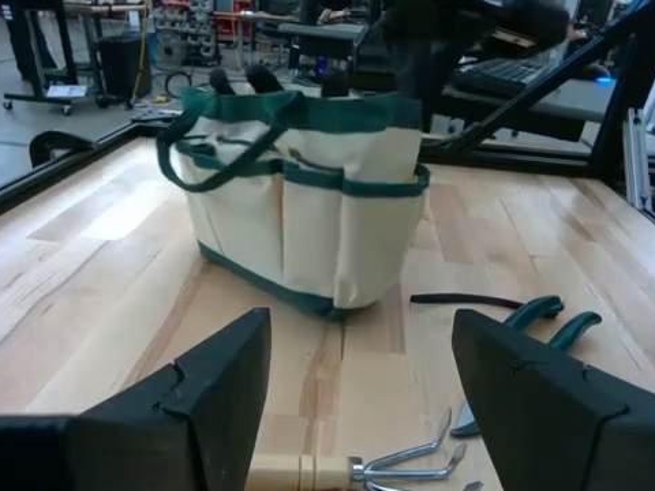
In terms of distance to the camera, between point <490, 465> and point <561, 407> the larger belongs to point <490, 465>.
In camera coordinates, point <400, 34> has a depth of 30.4 cm.
Depth comparison of point <33, 355> and point <422, 240>: the farther is point <422, 240>.
Between point <42, 194> and point <173, 56>, the object deeper in the scene is point <173, 56>.
